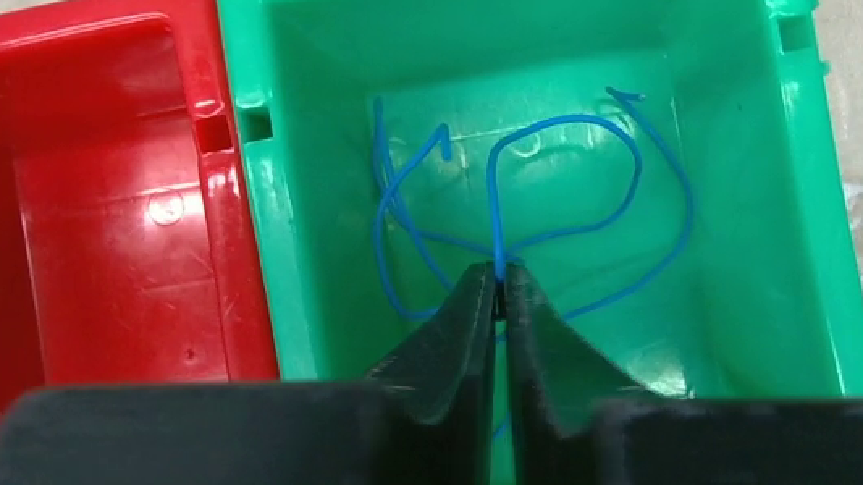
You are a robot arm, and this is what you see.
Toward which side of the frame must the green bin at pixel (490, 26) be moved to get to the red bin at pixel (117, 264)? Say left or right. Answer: left
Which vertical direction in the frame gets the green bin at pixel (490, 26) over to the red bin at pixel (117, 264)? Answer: down
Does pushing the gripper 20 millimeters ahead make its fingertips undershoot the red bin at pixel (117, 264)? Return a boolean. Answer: true
